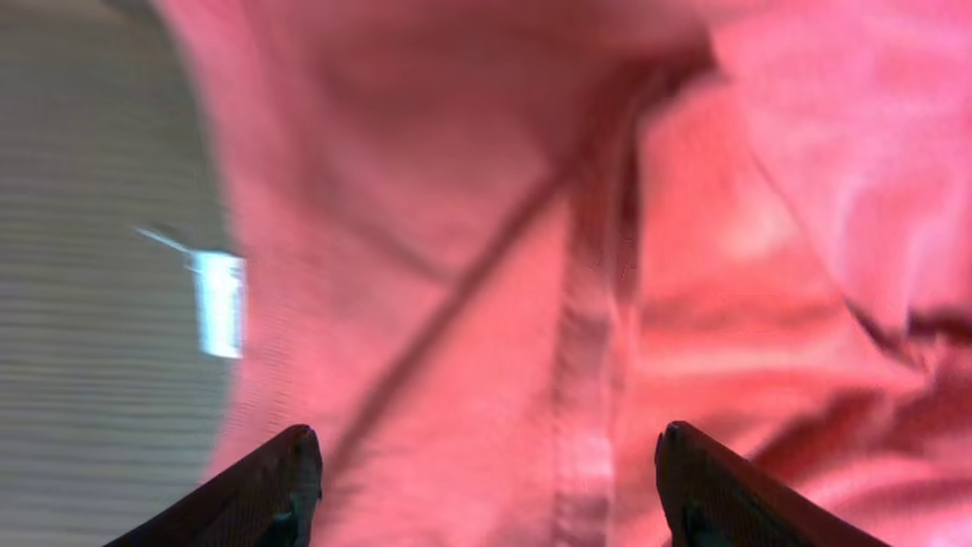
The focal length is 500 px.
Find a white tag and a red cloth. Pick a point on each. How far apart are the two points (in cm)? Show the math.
White tag: pixel (217, 266), depth ≈ 14.4 cm
Red cloth: pixel (602, 210), depth ≈ 15.3 cm
Gap in the image plane ≈ 11.6 cm
Depth gap = 15.3 − 14.4 = 0.9 cm
Total distance = √(gap in the image plane² + depth gap²) = √(11.6² + 0.9²) = 11.6 cm
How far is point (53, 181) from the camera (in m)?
0.134
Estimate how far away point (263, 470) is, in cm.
7.5
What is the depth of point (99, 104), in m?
0.131
